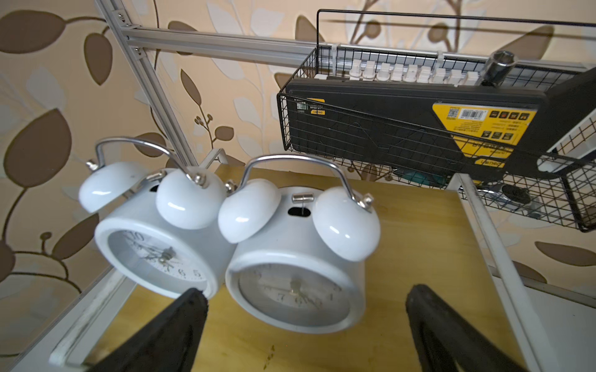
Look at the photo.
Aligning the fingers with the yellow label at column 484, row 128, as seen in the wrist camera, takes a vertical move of 1.6 inches up.
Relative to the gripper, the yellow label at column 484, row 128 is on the right.
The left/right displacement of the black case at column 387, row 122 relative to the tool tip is 3.5 inches to the right.
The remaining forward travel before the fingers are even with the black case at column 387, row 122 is 6.6 inches.
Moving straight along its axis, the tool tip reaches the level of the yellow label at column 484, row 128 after 5.5 inches.
